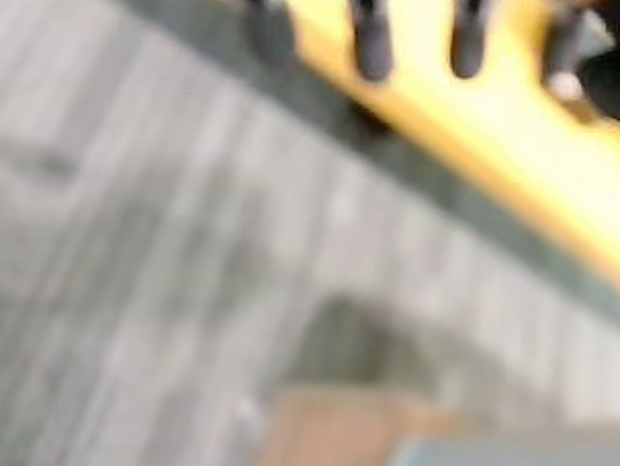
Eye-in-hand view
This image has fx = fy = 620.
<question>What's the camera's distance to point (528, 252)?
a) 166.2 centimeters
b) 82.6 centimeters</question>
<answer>b)</answer>
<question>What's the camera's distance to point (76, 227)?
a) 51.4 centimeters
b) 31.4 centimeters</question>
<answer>a)</answer>
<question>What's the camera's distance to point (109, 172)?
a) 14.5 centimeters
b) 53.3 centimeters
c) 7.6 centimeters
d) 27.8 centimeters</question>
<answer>b)</answer>
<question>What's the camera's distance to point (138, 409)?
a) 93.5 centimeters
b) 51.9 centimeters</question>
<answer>b)</answer>
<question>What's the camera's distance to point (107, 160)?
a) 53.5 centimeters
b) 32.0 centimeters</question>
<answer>a)</answer>
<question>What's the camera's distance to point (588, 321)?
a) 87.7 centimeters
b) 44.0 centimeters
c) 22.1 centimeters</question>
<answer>a)</answer>
